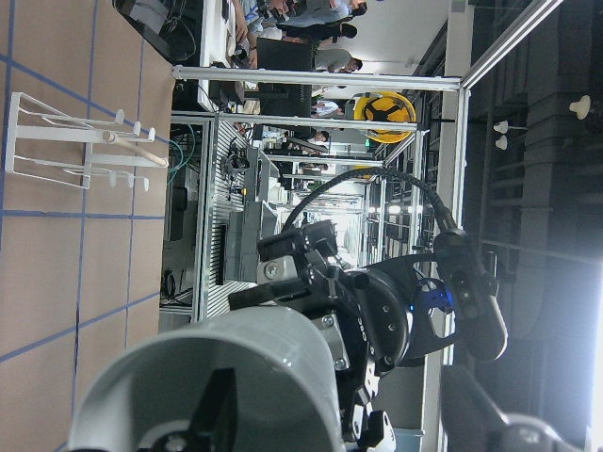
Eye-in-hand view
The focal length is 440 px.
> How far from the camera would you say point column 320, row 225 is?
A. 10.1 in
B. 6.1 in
A.
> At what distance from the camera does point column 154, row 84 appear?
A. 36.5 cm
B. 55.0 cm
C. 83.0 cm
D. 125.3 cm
D.
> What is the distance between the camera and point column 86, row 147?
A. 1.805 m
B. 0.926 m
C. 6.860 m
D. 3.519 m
B.
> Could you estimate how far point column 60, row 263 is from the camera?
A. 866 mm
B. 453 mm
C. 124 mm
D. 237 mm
A.
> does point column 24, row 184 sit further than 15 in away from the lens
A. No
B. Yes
B.
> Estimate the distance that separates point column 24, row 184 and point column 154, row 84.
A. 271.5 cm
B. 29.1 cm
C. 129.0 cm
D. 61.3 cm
D.
